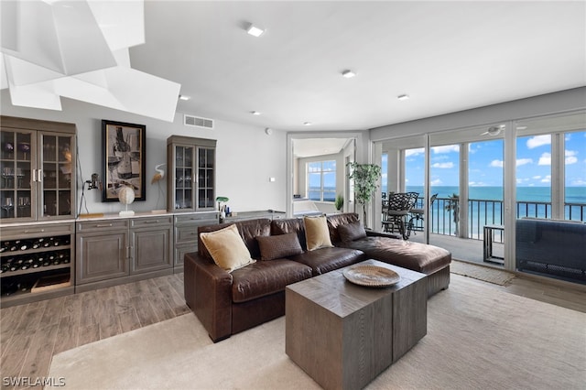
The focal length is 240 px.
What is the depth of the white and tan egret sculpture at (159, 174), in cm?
397.9
